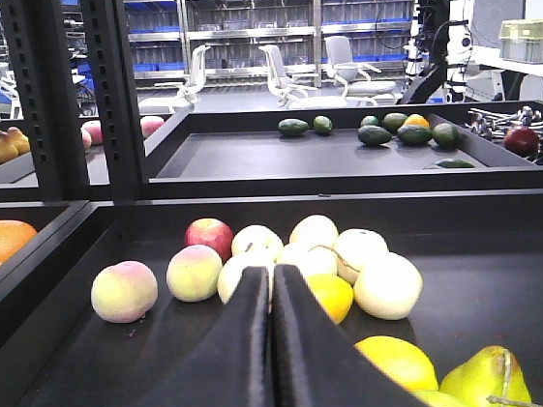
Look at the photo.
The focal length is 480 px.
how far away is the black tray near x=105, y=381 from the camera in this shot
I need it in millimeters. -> 527
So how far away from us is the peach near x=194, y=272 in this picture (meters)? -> 0.635
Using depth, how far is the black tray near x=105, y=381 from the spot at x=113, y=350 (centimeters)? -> 5.0
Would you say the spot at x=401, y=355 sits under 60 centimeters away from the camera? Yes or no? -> yes
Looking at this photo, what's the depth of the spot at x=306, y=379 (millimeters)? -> 72
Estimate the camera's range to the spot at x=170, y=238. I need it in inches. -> 33.1
